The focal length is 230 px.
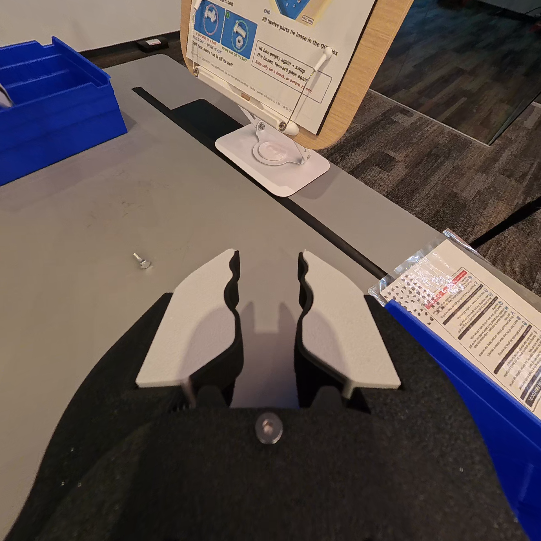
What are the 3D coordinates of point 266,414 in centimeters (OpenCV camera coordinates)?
(-0.1, 3.2, 5.1)

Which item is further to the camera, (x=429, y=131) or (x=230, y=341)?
(x=429, y=131)

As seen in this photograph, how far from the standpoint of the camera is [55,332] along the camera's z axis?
298 millimetres

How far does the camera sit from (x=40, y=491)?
43 millimetres

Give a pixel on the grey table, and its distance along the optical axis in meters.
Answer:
(88, 228), 0.377 meters

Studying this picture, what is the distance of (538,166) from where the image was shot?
184.3 cm

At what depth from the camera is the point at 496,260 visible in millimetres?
1330

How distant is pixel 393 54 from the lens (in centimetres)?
277.6

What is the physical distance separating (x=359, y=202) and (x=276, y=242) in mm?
201

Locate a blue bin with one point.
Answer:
(50, 108)

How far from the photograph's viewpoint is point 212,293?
9.2cm

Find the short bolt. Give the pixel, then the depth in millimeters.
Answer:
(141,261), 347 millimeters

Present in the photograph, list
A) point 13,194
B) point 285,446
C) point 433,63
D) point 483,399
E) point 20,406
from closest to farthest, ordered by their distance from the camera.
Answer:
point 285,446, point 483,399, point 20,406, point 13,194, point 433,63

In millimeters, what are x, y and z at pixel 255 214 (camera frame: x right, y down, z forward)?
(-27, -103, 420)

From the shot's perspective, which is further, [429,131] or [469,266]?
[429,131]

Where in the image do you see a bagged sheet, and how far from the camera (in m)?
[474, 316], 0.356 m

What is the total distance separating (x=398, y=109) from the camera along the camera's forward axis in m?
2.12

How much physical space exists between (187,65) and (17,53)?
1.181 feet

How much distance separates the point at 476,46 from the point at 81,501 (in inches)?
206.02

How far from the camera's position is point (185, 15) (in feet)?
1.19

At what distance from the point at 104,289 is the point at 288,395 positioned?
299 mm

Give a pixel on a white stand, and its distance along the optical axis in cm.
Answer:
[275, 164], 48.0 cm
